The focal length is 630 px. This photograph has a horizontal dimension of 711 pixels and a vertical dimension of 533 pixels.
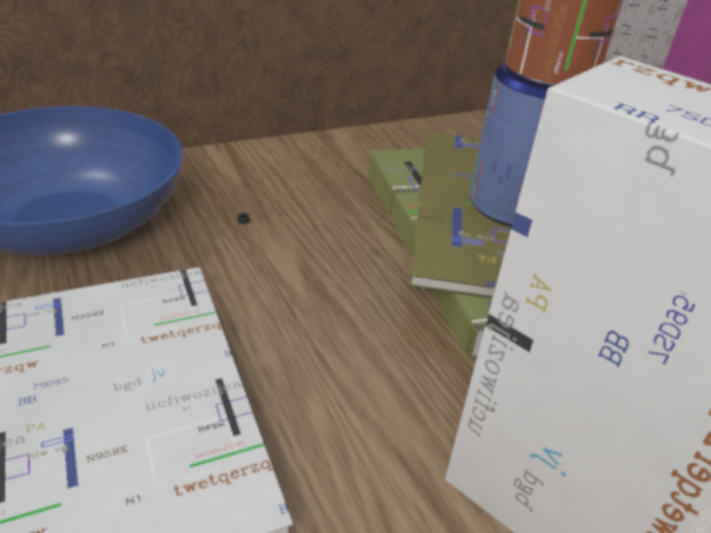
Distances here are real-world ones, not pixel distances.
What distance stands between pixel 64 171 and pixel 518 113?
0.376 meters

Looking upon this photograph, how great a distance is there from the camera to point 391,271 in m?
0.486

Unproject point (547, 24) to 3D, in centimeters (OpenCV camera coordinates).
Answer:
(12.2, -15.4, 39.6)

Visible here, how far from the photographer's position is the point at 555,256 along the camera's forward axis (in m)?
0.234

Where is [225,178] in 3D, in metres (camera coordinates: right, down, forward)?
(-0.117, -0.079, 0.579)

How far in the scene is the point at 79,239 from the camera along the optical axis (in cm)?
42.9

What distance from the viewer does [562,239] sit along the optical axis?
229 mm

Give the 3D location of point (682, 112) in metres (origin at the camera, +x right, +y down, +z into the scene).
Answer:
(0.106, -0.050, 0.200)

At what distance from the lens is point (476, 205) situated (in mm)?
491

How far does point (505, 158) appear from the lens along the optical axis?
45.2 cm

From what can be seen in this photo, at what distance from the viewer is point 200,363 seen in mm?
354

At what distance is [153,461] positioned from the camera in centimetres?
30.3

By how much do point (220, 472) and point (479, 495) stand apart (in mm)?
131

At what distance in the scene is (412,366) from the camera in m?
0.407
